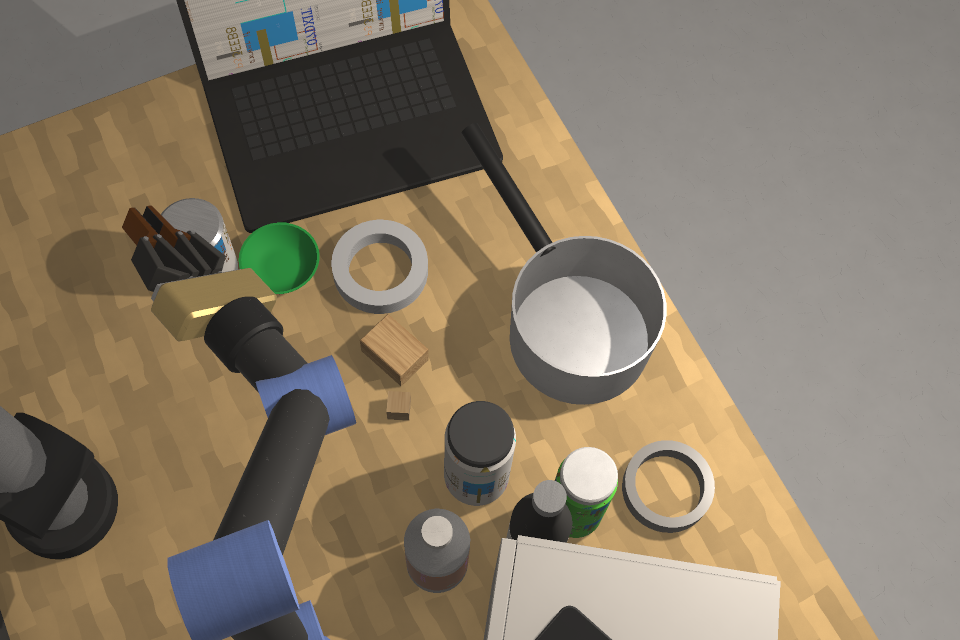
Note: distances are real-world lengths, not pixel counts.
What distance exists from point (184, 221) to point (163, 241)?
225mm

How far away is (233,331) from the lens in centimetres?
101.1

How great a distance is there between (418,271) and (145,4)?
61.05 inches

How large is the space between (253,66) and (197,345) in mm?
376

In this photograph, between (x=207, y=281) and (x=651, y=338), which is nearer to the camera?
(x=207, y=281)

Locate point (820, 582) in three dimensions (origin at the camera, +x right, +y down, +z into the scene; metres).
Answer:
(0.367, 0.283, 1.254)

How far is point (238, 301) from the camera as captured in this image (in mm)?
1026

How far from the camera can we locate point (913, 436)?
2.241m

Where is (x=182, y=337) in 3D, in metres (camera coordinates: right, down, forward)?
(-0.259, 0.015, 1.013)

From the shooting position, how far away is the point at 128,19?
2.582 m

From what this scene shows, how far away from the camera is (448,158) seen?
144.2 cm

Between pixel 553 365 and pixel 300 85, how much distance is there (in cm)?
51.8

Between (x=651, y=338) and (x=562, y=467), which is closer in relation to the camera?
(x=562, y=467)

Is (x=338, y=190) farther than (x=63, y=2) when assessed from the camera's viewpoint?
No

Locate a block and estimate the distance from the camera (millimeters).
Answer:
(394, 350), 1311 millimeters

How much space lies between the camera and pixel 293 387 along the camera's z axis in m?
0.983

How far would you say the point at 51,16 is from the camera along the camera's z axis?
257.8 cm

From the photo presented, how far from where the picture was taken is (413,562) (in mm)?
1151
